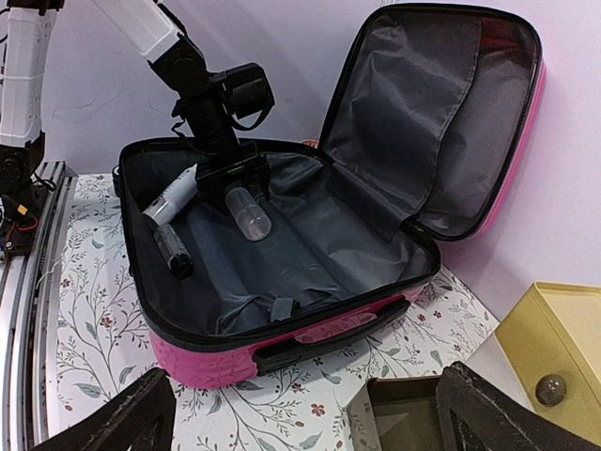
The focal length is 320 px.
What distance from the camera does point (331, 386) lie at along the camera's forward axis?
1.147ft

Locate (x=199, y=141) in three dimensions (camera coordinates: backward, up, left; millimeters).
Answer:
(-428, 116, 145)

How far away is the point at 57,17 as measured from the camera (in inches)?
16.09

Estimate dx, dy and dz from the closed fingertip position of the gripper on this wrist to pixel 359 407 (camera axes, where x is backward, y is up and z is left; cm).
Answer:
(-20.2, -14.1, -5.9)

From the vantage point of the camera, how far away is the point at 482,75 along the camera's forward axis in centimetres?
48.9

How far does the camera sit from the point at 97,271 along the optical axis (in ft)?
1.26

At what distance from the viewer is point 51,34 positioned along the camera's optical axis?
0.42 meters

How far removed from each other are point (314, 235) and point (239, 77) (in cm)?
31.1

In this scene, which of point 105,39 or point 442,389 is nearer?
point 442,389

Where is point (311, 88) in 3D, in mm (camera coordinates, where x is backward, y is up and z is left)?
(-770, 344, -24)

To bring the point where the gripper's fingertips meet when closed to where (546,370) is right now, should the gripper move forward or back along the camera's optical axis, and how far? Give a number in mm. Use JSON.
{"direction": "forward", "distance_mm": 109}

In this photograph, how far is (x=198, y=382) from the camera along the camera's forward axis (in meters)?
0.28

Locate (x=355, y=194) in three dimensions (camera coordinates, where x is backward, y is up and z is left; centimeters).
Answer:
(-58.5, 5.2, -9.9)

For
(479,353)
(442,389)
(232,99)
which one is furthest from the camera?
(232,99)

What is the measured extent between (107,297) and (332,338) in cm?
29.0

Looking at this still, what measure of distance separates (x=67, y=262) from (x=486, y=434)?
50.1cm

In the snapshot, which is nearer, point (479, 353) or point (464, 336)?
point (479, 353)

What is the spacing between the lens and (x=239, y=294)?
39.6 centimetres

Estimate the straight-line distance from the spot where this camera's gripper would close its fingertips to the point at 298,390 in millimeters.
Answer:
279

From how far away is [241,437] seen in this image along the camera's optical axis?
10.62 inches

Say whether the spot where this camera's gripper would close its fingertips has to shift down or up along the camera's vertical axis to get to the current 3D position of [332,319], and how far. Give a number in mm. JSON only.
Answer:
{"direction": "down", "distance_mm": 43}

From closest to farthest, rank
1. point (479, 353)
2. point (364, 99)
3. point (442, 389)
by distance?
point (442, 389)
point (479, 353)
point (364, 99)

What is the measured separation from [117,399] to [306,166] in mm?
620

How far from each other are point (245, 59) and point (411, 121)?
15.44 inches

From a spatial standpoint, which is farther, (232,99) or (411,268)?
(411,268)

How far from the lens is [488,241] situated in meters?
0.56

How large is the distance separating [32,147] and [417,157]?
65.5cm
